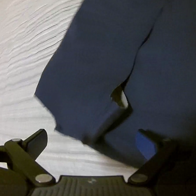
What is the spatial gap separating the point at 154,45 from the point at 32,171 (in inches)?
7.31

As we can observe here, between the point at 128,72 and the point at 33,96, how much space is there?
20.4 cm

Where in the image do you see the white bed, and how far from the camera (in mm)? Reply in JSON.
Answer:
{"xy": [14, 57], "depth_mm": 408}

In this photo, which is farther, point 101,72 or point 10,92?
point 10,92

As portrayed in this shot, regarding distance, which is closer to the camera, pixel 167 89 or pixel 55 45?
pixel 167 89

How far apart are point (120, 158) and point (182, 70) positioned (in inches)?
5.03

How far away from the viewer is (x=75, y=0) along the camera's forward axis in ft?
1.020

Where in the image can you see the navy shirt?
(171, 44)

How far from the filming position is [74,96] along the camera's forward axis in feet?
0.789

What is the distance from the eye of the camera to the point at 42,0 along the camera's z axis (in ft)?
1.320

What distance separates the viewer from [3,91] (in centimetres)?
40.2

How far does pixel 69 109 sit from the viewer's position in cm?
24.1

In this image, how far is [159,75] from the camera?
175 mm

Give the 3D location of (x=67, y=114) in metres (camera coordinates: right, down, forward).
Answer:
(-0.047, 0.025, 0.243)

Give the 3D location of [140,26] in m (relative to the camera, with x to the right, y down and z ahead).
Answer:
(0.059, -0.097, 0.200)

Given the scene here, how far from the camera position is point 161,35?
0.599ft

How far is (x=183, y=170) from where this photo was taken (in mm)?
62

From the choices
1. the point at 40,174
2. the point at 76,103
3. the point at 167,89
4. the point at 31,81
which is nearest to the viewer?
the point at 40,174

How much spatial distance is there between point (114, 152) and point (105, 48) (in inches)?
5.62
